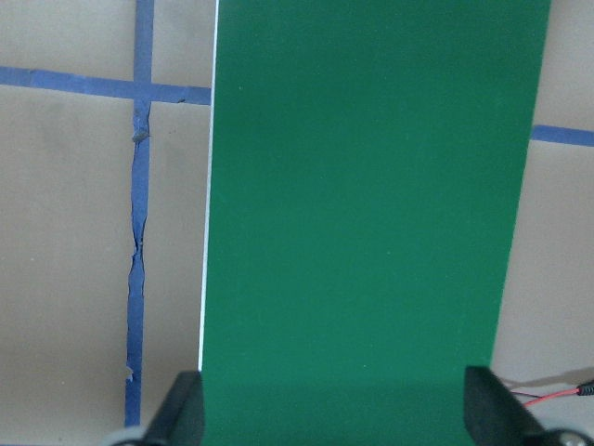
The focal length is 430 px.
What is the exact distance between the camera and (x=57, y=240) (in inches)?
10.37

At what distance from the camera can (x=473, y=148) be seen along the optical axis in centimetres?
20.4

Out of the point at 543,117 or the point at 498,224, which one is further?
the point at 543,117

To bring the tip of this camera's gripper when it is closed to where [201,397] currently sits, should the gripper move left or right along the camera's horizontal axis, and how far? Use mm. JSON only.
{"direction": "left", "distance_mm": 45}

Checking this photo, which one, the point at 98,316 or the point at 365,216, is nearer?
the point at 365,216

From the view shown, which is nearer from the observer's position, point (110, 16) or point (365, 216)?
point (365, 216)

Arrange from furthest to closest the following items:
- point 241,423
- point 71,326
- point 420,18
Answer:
1. point 71,326
2. point 241,423
3. point 420,18

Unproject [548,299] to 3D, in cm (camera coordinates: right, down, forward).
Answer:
(17.4, 5.4, 30.1)

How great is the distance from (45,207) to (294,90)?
17.2 centimetres

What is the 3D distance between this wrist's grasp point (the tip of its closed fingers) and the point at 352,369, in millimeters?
63

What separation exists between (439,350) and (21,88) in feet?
0.90

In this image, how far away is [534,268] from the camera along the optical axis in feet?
0.97

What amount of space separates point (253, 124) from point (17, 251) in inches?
7.01

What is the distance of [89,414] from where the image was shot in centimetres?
28.4

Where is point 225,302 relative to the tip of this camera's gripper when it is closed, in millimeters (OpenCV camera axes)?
(-47, -20, 45)

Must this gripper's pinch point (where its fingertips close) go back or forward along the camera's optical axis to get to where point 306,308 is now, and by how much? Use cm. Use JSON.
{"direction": "forward", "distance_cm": 5.1}

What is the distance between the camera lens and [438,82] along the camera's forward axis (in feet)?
0.65

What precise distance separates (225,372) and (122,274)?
4.08 inches

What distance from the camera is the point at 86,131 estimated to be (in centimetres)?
25.5

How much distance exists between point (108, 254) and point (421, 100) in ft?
0.67

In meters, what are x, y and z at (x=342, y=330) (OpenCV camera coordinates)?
(0.021, 0.053, 0.214)

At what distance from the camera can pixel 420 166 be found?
0.669ft

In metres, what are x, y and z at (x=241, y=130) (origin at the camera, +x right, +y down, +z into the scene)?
(-0.025, -0.041, 0.193)

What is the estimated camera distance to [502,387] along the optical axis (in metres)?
0.13

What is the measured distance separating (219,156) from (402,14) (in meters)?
0.10

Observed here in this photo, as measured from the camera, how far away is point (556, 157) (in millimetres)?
284

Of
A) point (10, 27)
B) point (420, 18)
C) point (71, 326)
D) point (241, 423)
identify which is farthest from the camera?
point (71, 326)
